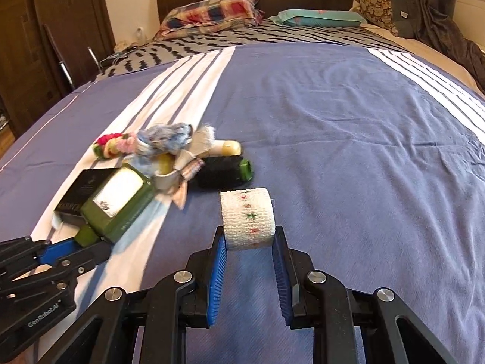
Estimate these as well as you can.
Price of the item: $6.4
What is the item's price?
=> $6.4
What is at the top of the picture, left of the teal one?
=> A plaid pillow
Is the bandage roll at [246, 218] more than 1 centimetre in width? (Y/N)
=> Y
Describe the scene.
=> Black robot grippers reach over a bed covered with a blue sheet with white stripes. One holds a small white woven roll, and a pile of small items, including a green bottle, lies to the left. Pillows and a striped cover are at the far end of the bed.
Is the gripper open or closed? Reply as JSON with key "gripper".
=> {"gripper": "closed"}
